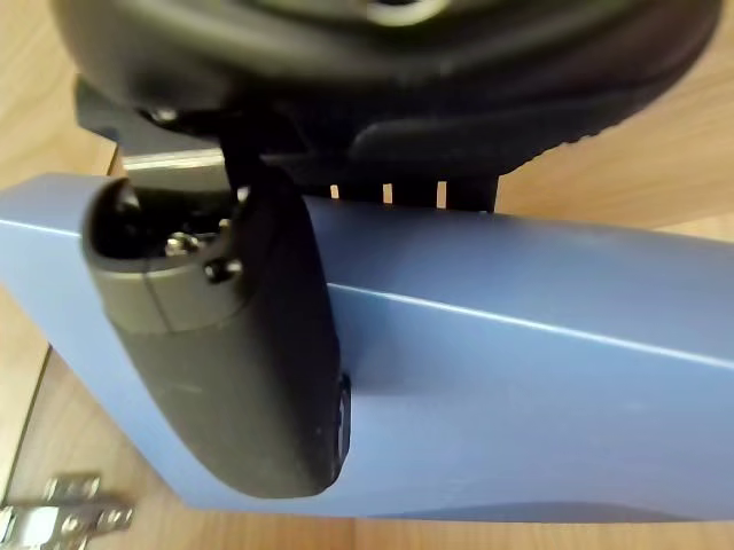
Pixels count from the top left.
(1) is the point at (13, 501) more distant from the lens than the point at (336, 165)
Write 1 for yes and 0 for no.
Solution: 1
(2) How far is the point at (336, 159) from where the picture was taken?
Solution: 65 mm.
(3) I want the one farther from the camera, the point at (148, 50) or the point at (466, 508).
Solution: The point at (466, 508).
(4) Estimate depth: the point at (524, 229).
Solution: 85 mm.
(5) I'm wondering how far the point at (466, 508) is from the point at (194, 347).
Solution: 129 mm.
